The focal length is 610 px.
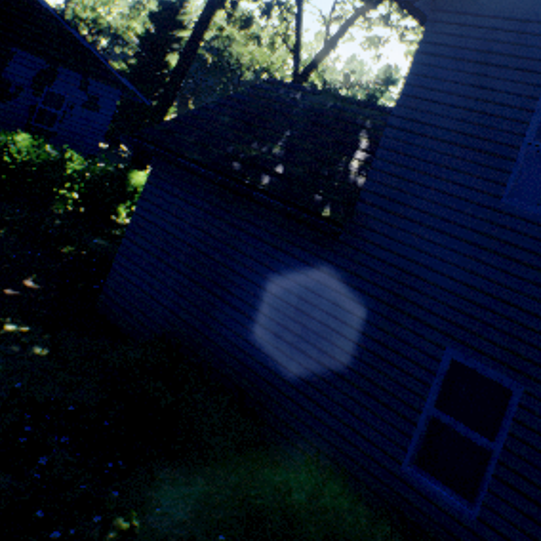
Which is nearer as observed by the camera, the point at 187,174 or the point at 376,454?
the point at 376,454

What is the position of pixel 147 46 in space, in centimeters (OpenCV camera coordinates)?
(-1036, -1916, 5074)

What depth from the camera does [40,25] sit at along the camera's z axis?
75.1ft

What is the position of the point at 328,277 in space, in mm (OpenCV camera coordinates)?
(879, 52, 8977)

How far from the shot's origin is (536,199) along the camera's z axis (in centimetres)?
1277

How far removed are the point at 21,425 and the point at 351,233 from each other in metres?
4.69

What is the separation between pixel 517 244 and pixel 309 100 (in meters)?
6.76

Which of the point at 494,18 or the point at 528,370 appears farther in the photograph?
the point at 494,18

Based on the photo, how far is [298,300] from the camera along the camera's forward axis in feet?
30.5

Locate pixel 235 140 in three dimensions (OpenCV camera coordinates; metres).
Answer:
(-0.64, -2.51, 11.42)

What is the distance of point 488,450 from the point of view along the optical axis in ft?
23.7

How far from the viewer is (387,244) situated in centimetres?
836

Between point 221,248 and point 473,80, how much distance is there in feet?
16.4

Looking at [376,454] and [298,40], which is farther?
[298,40]

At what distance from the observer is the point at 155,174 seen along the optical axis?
12.1m

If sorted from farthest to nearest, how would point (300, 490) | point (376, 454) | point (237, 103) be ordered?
1. point (237, 103)
2. point (376, 454)
3. point (300, 490)

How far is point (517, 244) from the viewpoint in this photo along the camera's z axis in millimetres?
7138

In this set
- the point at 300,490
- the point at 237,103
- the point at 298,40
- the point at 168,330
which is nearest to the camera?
the point at 300,490

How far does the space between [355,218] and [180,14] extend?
47133mm

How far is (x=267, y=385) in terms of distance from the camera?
9500 mm

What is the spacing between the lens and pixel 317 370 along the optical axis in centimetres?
893

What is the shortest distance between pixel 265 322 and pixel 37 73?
1851 centimetres

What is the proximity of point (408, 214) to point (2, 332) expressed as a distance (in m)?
6.48
